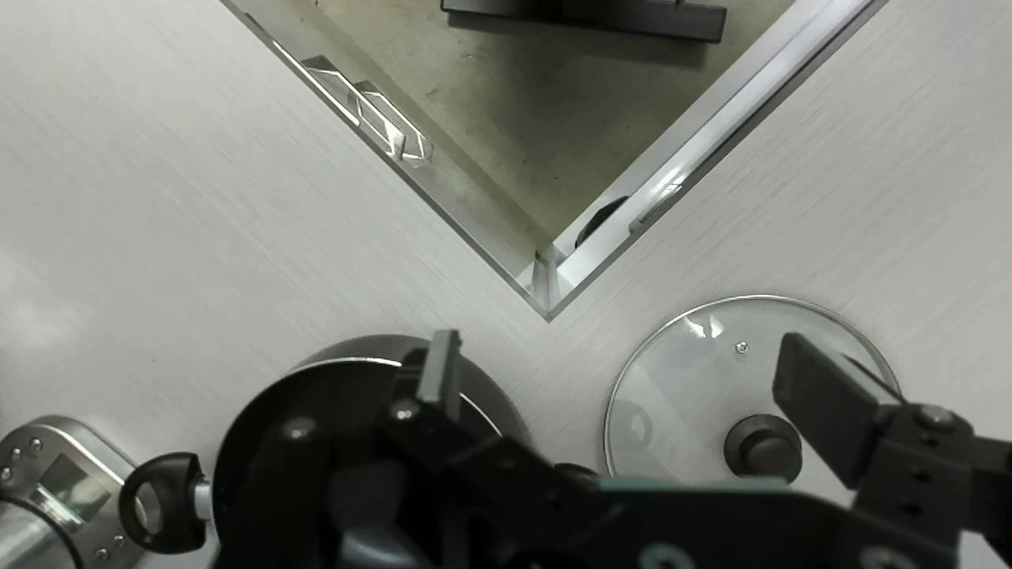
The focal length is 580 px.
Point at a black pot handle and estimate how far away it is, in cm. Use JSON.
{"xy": [174, 472], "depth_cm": 44.7}
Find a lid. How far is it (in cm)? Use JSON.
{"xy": [693, 384], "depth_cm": 50.7}
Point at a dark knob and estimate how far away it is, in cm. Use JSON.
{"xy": [764, 439], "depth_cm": 45.8}
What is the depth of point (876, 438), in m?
0.12
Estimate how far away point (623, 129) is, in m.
1.44
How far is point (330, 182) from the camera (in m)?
0.50
